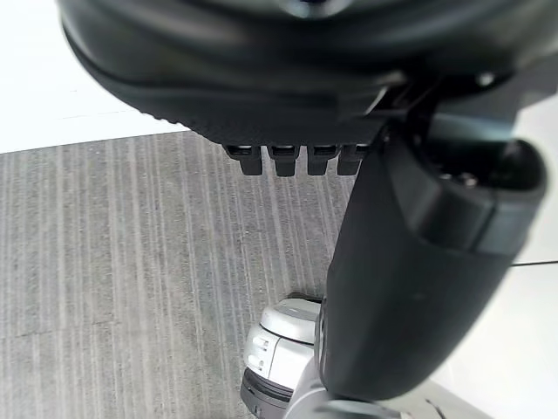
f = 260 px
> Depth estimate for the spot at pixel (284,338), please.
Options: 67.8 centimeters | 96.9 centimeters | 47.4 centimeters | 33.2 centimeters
33.2 centimeters
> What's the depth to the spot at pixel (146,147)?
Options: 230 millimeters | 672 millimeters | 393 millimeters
672 millimeters
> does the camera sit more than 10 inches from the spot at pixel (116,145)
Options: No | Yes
Yes
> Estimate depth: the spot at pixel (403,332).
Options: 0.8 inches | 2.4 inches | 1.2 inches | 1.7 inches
2.4 inches
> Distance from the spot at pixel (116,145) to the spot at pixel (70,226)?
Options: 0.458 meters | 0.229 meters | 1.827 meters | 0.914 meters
0.229 meters
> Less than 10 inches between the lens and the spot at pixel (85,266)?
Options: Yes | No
No
